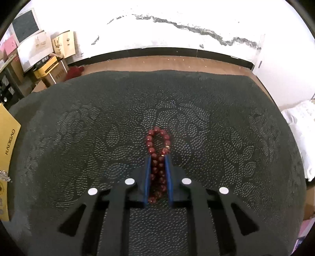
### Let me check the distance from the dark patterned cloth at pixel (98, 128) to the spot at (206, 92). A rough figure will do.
From the dark patterned cloth at pixel (98, 128) to the spot at (206, 92) it is 18 centimeters.

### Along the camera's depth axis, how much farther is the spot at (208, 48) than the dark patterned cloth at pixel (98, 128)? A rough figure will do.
Subtracting the depth of the dark patterned cloth at pixel (98, 128) from that of the spot at (208, 48) gives 90 centimeters.

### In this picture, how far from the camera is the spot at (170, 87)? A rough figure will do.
The spot at (170, 87) appears at a camera distance of 19 centimeters.

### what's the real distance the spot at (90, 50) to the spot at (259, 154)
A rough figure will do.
The straight-line distance between the spot at (90, 50) and the spot at (259, 154) is 168 centimeters.

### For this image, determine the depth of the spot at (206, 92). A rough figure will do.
In camera coordinates, the spot at (206, 92) has a depth of 18 centimeters.

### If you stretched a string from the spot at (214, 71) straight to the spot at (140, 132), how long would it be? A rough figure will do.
The spot at (214, 71) and the spot at (140, 132) are 120 centimeters apart.

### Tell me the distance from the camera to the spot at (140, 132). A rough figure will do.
Looking through the camera, the spot at (140, 132) is about 15 centimeters away.

